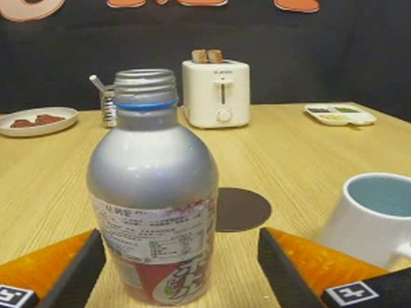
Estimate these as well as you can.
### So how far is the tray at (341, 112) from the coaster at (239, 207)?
Best guess: 19.5 inches.

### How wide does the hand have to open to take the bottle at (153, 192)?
That'd be about 2.4 inches.

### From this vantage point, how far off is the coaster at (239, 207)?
11.8 inches from the camera.

